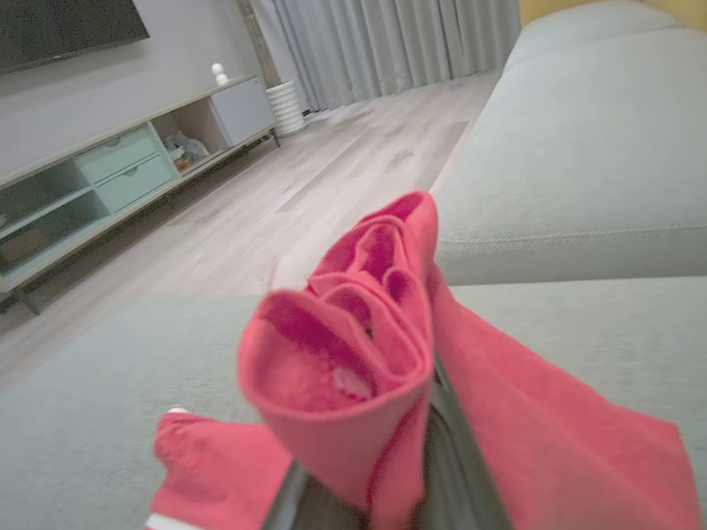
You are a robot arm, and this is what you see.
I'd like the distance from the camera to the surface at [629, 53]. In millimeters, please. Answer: 878 mm.
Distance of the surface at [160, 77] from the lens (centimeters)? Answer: 261 cm.
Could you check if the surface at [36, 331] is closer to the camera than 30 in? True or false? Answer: False.
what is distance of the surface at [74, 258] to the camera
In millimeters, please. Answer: 2242 mm.
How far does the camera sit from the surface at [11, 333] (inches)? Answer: 65 in.
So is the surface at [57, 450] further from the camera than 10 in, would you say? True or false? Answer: True.
